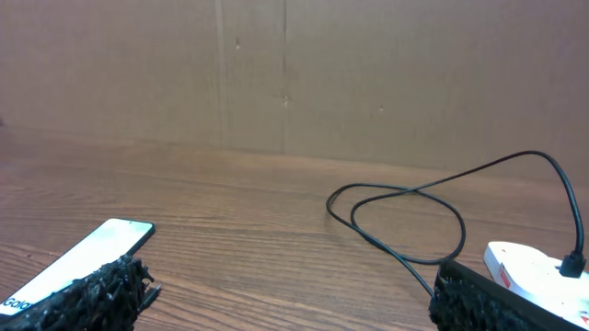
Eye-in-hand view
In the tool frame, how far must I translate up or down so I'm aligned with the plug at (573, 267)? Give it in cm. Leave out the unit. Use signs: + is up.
-13.5

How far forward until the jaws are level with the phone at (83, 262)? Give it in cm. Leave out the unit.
19.2

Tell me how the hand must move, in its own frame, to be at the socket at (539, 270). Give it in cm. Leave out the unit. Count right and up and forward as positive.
(24.4, -14.6, 15.2)

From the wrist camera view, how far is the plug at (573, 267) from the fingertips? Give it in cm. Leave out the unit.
33.2

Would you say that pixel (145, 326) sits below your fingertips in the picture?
Yes.

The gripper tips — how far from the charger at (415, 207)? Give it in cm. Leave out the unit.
42.3

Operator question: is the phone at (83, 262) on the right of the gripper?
No.

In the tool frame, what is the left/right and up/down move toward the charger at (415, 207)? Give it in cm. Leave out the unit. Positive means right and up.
(19.2, -18.5)

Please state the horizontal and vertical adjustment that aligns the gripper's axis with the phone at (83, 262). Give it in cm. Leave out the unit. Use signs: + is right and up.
(-24.4, -17.6)

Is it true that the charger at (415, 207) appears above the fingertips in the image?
Yes.

